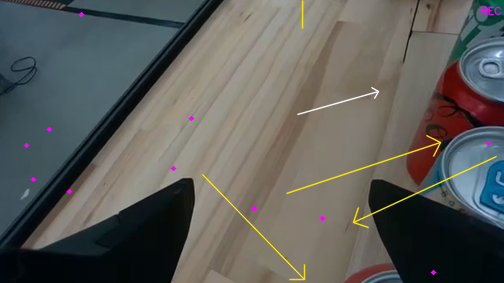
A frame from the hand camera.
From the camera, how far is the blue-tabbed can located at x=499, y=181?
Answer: Its depth is about 11.8 cm.
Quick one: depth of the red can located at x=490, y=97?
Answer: Close to 15.1 cm.
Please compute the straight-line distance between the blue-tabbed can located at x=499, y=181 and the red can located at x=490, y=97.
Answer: ~5.7 cm
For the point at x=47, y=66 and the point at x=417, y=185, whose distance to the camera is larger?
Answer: My answer is the point at x=47, y=66.
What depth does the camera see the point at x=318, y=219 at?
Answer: 30.3 cm or so.
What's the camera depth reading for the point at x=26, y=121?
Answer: Somewhere near 190.8 cm.
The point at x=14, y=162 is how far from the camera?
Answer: 171.8 cm, roughly.
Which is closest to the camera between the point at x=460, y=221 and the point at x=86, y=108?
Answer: The point at x=460, y=221 is closer to the camera.
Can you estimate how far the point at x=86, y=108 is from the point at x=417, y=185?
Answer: ~201.3 cm
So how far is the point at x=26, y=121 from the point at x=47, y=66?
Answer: 56.6 cm
